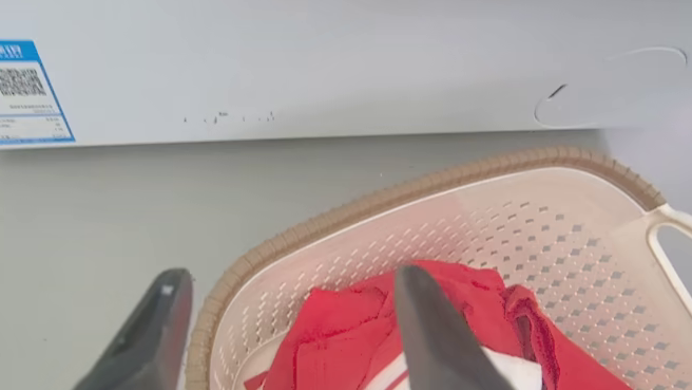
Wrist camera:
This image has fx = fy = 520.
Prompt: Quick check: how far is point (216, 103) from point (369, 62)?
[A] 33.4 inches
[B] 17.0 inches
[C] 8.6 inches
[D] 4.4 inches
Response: D

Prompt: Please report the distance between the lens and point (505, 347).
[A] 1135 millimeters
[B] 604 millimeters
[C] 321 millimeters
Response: C

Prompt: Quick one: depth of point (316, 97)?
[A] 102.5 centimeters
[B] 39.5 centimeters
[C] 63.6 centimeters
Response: B

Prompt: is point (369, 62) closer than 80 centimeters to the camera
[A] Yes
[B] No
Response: A

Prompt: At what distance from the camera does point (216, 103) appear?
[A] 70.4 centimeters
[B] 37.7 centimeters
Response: B

